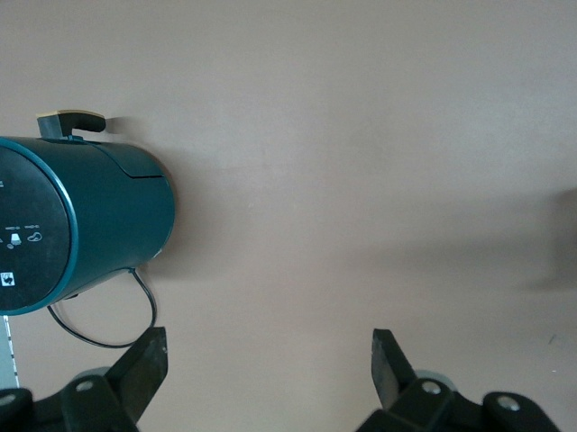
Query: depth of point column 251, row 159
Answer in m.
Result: 0.609 m.
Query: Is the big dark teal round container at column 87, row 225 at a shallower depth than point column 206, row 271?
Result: Yes.
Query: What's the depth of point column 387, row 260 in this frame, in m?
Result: 0.605 m.
